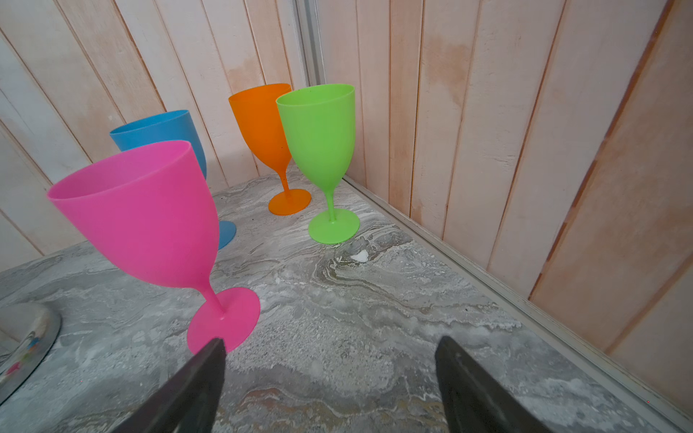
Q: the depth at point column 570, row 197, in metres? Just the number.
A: 0.208
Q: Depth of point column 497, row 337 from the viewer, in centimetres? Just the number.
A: 19.9
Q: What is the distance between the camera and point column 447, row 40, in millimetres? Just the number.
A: 255
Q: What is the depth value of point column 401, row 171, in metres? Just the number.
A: 0.391
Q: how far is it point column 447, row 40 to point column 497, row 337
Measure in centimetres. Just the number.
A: 27.4
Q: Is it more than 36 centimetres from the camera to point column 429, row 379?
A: No.
